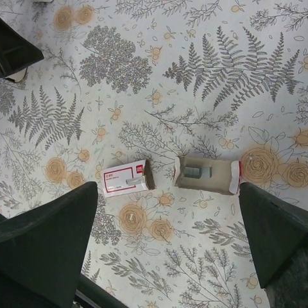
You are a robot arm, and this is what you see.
Prompt: If you want to line up with the red-and-white sleeve at (126,178), is it a left or a right move?
Response: Left, I think.

Prompt: From the wrist camera view, is the cardboard inner tray at (209,177) on the gripper's left side? Write 1 for yes and 0 for no.
Response: 0

Prompt: How far in the gripper's pointing direction does the red-and-white sleeve at (126,178) lie beyond the fingertips?
Response: About 3.9 inches.

Prompt: Tell me the along-axis distance from the gripper's tips to the cardboard inner tray at (209,177).
Response: 3.5 inches in the pointing direction.

